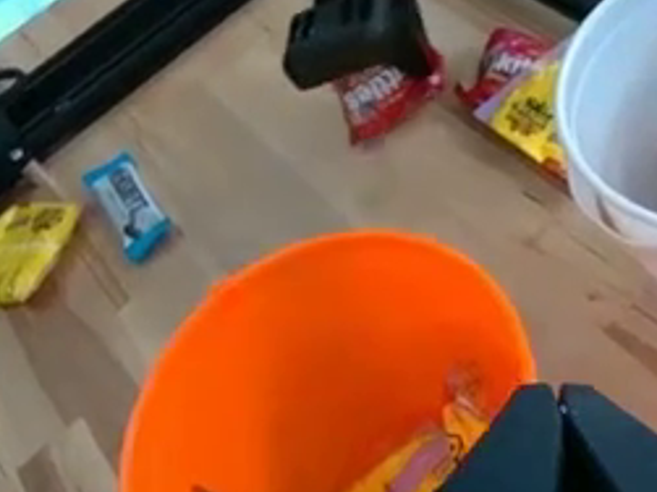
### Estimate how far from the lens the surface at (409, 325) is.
The depth is 0.341 m.

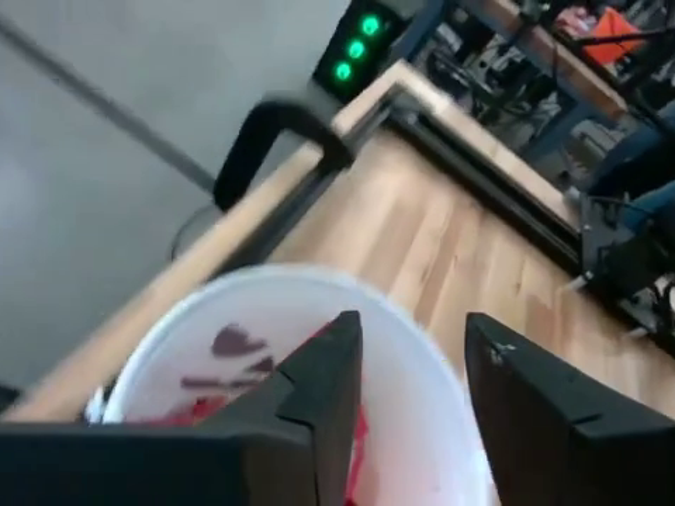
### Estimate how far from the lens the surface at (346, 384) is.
The depth is 0.078 m.

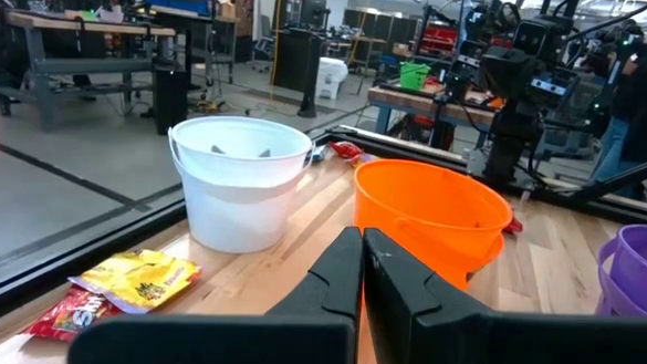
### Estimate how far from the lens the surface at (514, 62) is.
The depth is 0.480 m.

